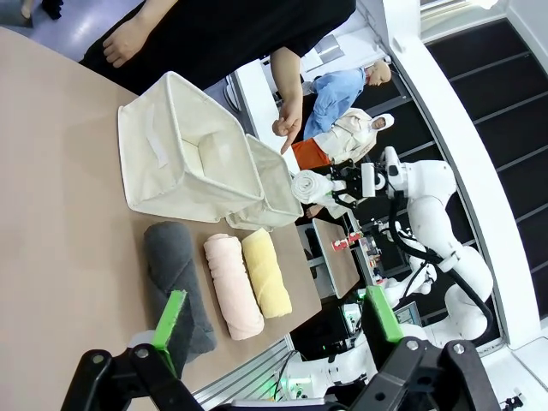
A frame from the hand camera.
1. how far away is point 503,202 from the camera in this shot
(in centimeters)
Approx. 319.1 centimeters.
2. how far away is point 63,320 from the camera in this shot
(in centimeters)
Approx. 29.7 centimeters.
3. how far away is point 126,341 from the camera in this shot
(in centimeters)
Approx. 37.1 centimeters.
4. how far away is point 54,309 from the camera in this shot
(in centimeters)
Approx. 29.1 centimeters.
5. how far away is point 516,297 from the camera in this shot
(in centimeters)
Approx. 302.3 centimeters.
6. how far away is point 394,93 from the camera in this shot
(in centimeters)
Approx. 387.6 centimeters.
